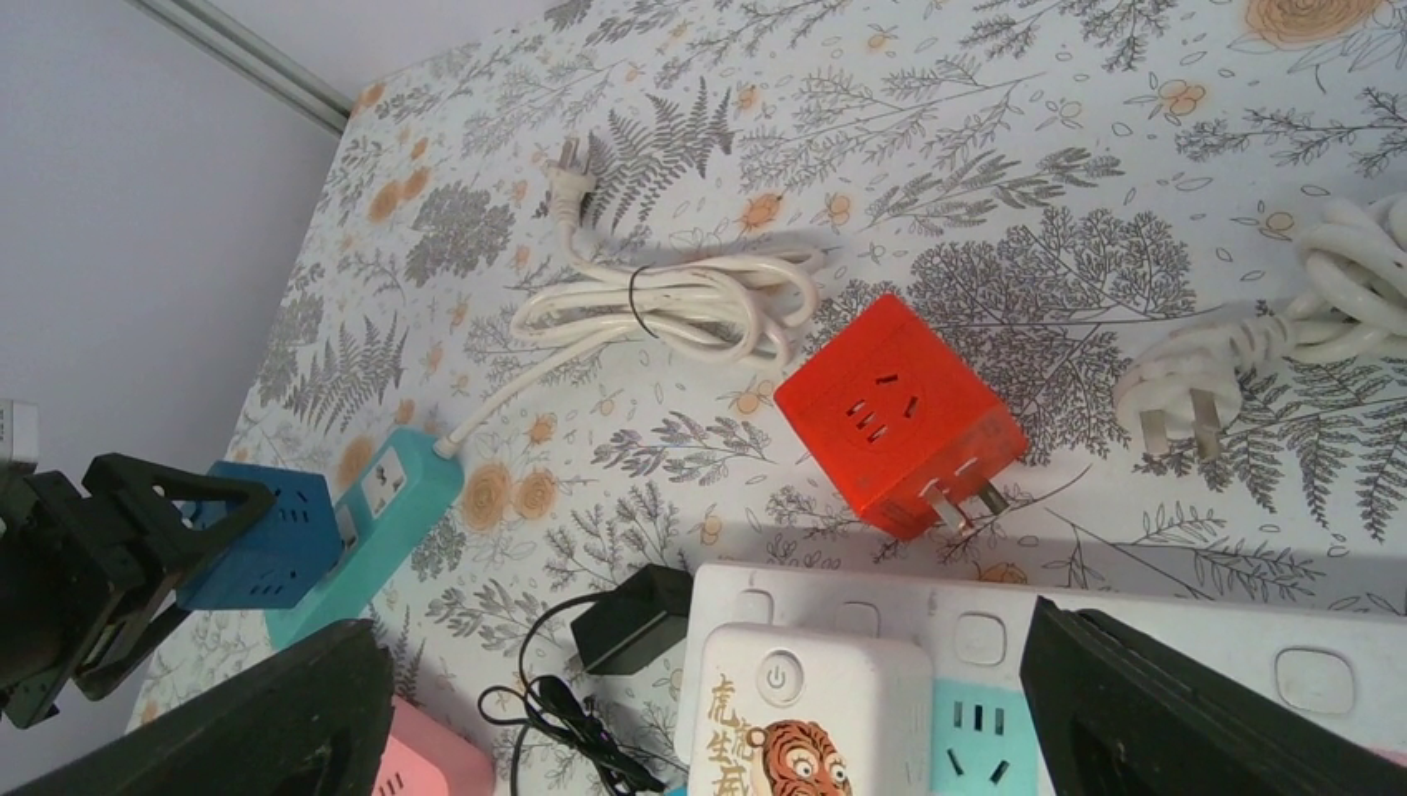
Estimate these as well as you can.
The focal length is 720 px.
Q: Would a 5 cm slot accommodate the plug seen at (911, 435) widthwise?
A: no
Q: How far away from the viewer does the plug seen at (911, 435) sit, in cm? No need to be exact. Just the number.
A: 23
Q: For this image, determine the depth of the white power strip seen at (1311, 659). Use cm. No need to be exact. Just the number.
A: 19
